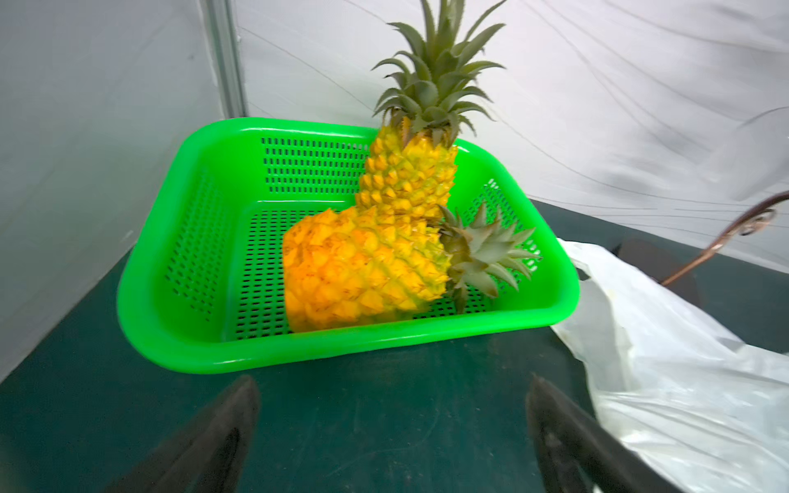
how much distance between gripper fingers and the white plastic bag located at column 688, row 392
[inches]
Answer: 11.7 in
What left-right and up-down translation of the end effector aligns it with the green basket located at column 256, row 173, leaving depth alone in inches?
Answer: left by 6.5 in, then up by 0.0 in
With 18 in more along my pointing direction, would I still be short of the green basket? Return a boolean.
Answer: false
